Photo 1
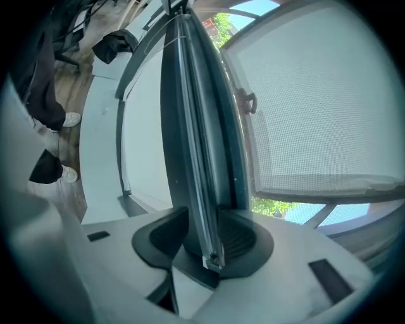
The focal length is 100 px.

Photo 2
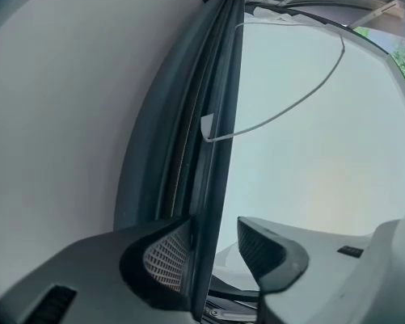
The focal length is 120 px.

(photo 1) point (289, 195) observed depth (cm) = 25.4
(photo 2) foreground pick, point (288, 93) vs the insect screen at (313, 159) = insect screen at (313, 159)
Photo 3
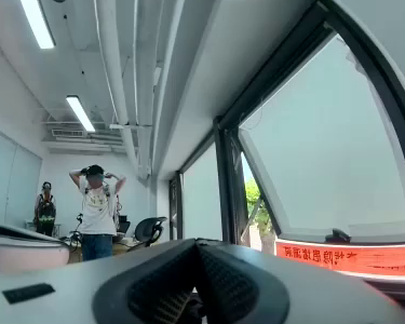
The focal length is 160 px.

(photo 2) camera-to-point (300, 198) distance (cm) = 16.5
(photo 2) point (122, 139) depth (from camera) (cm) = 19.2
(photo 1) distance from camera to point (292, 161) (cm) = 26.2
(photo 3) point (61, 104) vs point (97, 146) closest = point (61, 104)
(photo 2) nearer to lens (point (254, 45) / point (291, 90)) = point (291, 90)
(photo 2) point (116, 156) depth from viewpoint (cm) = 18.7
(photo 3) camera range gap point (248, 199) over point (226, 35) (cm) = 48.8
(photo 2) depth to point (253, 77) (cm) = 22.8
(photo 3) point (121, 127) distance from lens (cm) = 152.6
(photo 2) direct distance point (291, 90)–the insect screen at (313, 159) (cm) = 15.9
